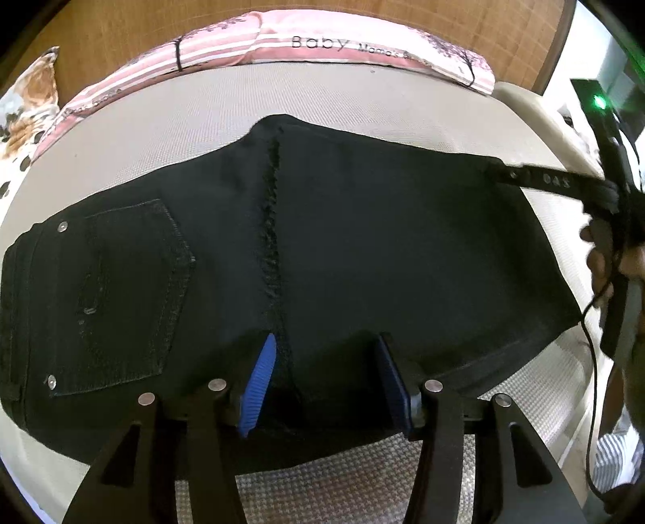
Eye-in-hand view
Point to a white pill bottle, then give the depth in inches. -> I'd need a view that shows the white pill bottle, and this one doesn't.
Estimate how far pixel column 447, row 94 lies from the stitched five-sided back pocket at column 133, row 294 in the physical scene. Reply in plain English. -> Straight-line distance, the stitched five-sided back pocket at column 133, row 294 to pixel column 447, row 94: 20.9 inches.
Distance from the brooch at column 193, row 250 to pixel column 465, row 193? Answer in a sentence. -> I don't see a brooch.
